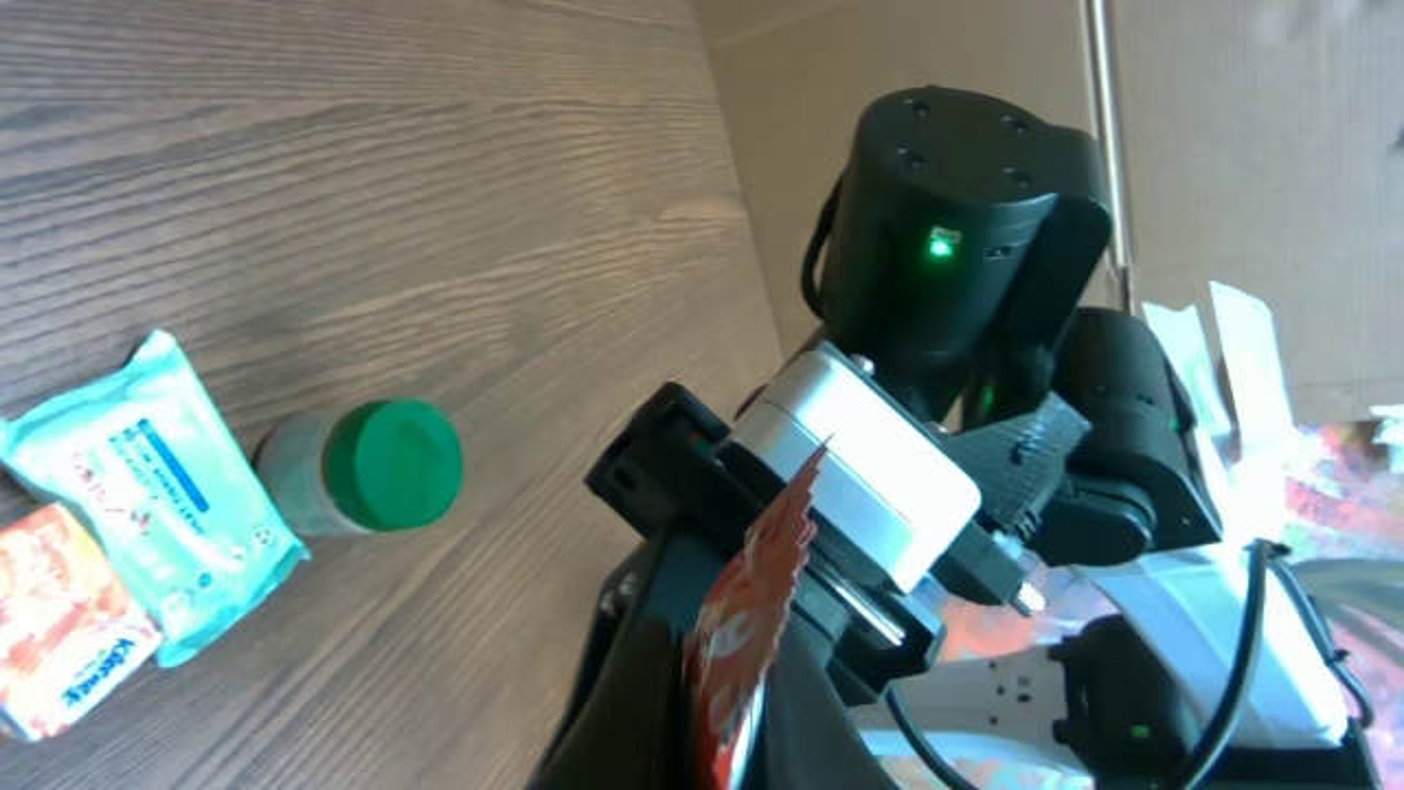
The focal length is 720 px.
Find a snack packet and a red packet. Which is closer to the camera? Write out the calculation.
Snack packet: at (123, 448), depth ~ 29.8 cm
Red packet: at (733, 644), depth ~ 7.2 cm
Depths: 7.2 < 29.8
Closer to the camera: red packet
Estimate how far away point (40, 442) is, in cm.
27.7
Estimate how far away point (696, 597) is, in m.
0.165
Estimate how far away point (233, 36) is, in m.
0.385
